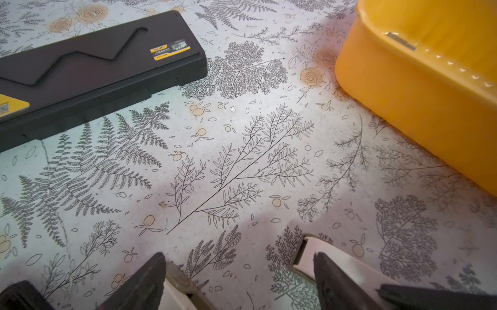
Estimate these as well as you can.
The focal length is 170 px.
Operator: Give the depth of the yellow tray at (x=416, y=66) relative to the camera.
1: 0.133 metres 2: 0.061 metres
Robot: 1
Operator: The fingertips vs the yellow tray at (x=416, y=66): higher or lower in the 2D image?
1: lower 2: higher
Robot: 1
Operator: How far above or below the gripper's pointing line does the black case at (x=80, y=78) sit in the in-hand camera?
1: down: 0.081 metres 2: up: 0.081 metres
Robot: 2
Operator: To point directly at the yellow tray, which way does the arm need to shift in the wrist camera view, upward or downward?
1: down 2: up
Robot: 2
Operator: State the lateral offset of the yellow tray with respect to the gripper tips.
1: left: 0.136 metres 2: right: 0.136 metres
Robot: 2
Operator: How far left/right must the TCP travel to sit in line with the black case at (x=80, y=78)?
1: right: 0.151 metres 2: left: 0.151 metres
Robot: 2
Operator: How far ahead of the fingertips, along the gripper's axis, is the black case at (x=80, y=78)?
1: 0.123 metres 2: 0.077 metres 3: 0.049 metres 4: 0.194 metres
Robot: 1
